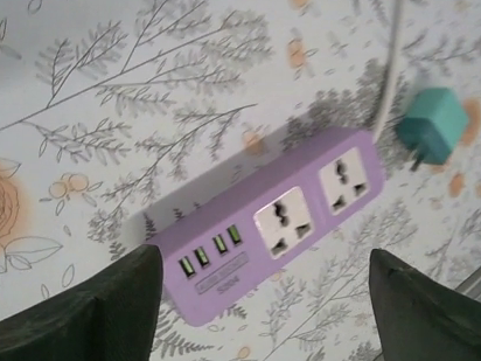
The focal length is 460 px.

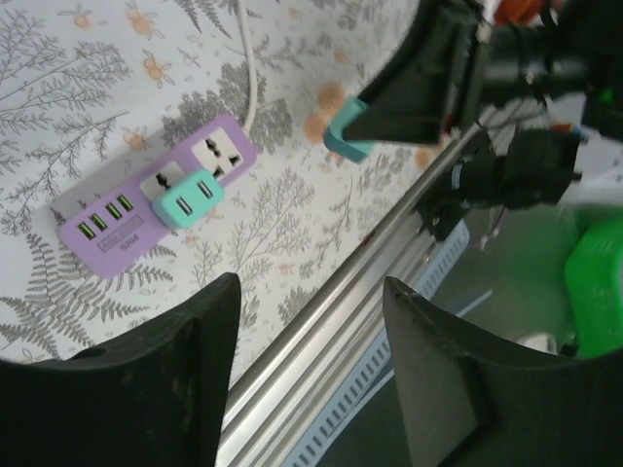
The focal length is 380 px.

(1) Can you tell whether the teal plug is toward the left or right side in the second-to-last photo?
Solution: Right
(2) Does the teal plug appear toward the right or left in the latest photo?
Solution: Left
